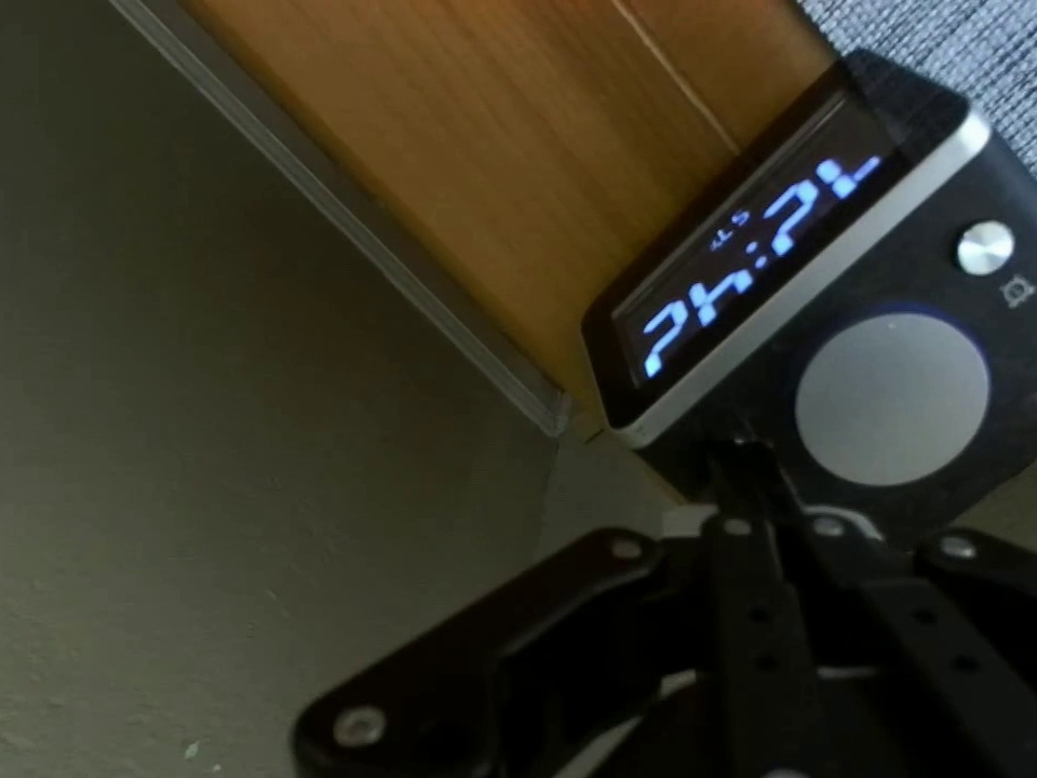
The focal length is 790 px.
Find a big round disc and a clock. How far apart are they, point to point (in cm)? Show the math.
Big round disc: at (891, 399), depth ≈ 16.5 cm
Clock: at (861, 283), depth ≈ 15.9 cm
Gap across the image ≈ 2.5 cm
Depth gap = 16.5 - 15.9 = 0.6 cm
Distance = √(gap across the image² + depth gap²) = √(2.5² + 0.6²) = 2.6 cm
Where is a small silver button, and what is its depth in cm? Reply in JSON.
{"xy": [984, 247], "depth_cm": 15.4}
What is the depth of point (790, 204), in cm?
18.2
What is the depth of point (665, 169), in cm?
21.5
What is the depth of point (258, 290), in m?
0.578
